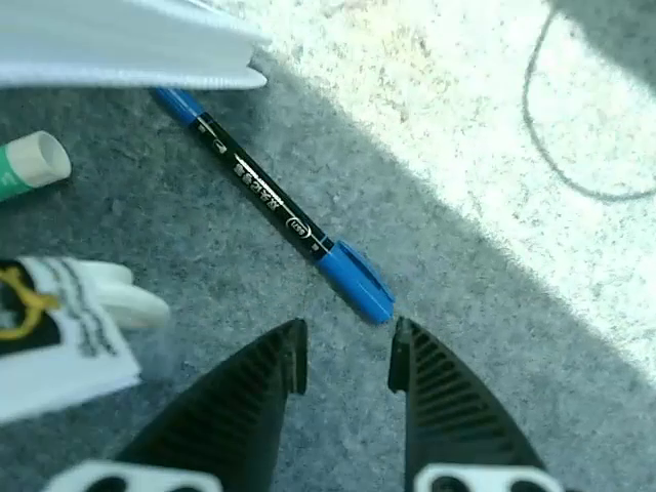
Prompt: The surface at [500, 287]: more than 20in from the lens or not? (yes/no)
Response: no

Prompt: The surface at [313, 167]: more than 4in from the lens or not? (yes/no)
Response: yes

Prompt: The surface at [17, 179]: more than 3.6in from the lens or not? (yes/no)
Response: yes

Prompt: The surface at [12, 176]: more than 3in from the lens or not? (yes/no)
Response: yes

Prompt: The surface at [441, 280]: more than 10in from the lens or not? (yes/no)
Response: no

